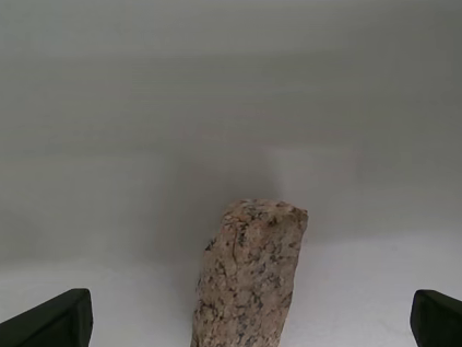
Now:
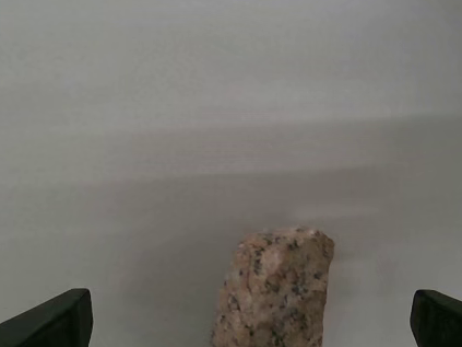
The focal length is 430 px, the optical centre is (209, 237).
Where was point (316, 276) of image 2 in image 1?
[290, 245]
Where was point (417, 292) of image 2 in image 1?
on the gripper
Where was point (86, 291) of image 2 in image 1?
on the gripper
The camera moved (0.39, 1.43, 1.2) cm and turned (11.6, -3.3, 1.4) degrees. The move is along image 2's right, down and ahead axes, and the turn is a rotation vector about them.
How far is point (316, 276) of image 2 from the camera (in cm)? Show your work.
Same point in image 1: (290, 245)
Lens distortion: small
Corrected for the turn = (290, 245) rotated by (-11.6, 3.3, -1.4) degrees = (320, 332)
Parallax in y = 332 - 276 = 56 px
Pixels from centre = 332 - 237 = 95 px
Depth = (focal length * move down - pixels from centre * move ahead) / parallax = (430 * 1.43 - 95 * 1.2) / 56 = (614.9 - 114) / 56 = 500.9 / 56 = 8.9 cm
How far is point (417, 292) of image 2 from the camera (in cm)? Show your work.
Same point in image 1: it moves with the camera, so can't triangulate
Depth ~ 10.7 cm
